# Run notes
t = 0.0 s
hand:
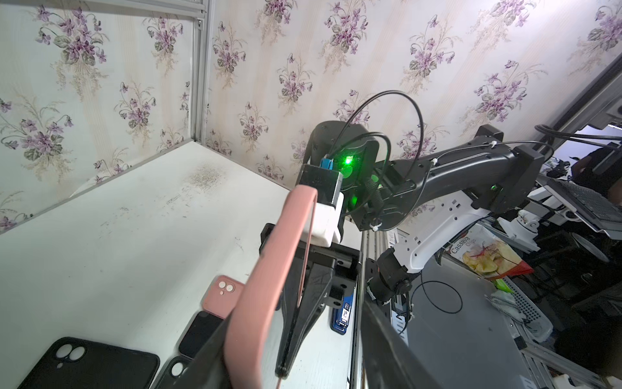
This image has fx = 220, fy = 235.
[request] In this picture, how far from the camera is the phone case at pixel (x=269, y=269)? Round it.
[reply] About 7 centimetres
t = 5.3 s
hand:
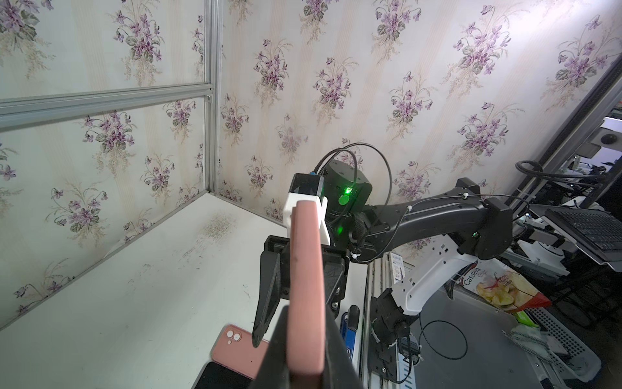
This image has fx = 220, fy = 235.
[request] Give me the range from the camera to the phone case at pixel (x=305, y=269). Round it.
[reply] About 8 centimetres
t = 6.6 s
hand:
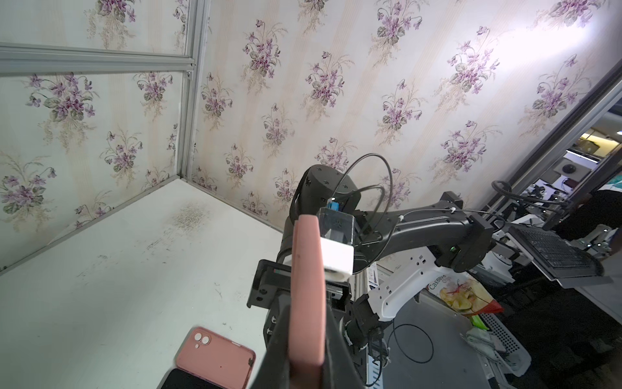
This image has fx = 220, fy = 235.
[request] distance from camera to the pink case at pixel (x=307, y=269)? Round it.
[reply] About 8 centimetres
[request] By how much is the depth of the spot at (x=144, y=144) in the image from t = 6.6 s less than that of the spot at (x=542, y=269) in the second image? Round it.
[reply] 34 centimetres
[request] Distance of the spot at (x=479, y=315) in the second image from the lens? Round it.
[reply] About 74 centimetres
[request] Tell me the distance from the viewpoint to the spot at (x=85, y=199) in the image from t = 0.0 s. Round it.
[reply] About 51 centimetres
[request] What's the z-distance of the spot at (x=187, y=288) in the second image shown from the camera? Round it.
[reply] About 58 centimetres
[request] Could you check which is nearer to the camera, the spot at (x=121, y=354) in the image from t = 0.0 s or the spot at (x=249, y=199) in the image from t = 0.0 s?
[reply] The spot at (x=121, y=354) in the image from t = 0.0 s
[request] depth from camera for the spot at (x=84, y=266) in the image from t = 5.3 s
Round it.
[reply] About 57 centimetres
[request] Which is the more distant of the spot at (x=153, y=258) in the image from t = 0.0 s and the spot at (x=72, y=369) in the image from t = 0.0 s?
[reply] The spot at (x=153, y=258) in the image from t = 0.0 s
